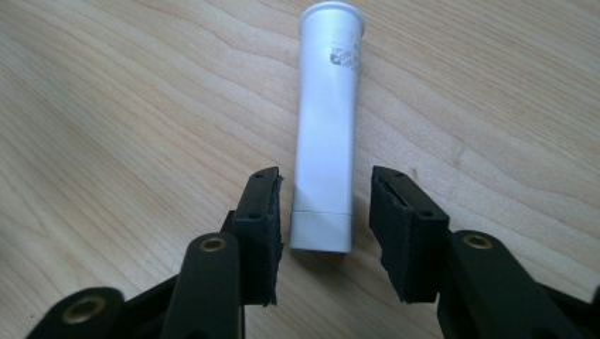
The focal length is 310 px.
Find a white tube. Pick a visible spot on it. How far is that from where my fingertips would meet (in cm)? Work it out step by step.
Where the fingertips would meet: at (323, 187), depth ≈ 11.2 cm
White tube: at (331, 21), depth ≈ 11.1 cm
Forward = object depth - fingertip depth = 11.1 - 11.2 = -0.1 cm
Right of the fingertips ≈ 0.3 cm
Down from the fingertips ≈ -6.0 cm
Straight-line distance = √(forward² + right² + down²) = √((-0.1)² + 0.3² + (-6.0)²) = 6.0 cm
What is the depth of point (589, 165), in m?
0.12
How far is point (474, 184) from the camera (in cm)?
11.8
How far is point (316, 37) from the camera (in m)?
0.11
